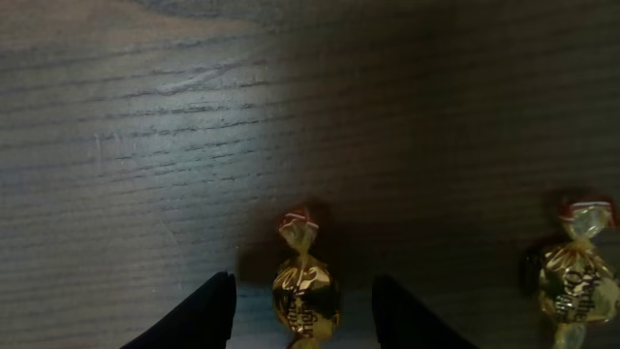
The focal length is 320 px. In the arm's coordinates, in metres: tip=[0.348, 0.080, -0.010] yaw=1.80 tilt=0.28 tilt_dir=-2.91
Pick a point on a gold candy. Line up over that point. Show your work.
Gold candy: at (305, 290)
Going straight down, the gripper lands at: (309, 275)
Offset right in the image ≈ -0.001 m
Offset up in the image ≈ 0.000 m
Image right, in the arm's axes = (cos(yaw), sin(yaw)) = (cos(1.80), sin(1.80)) = (-0.227, 0.974)
Image up, in the arm's axes = (-sin(yaw), cos(yaw)) = (-0.974, -0.227)
Move = offset right * image right + offset up * image up = -0.001 * (-0.227, 0.974) + 0.000 * (-0.974, -0.227) = (0.000, -0.001) m
New position = tip + move = (0.348, 0.080) + (0.000, -0.001) = (0.348, 0.079) m
Length of the move = sqrt(0.000^2 + (-0.001)^2) = 0.001 m
Lined up to begin with (within 0.02 m)? 0.001 < 0.02, so yes
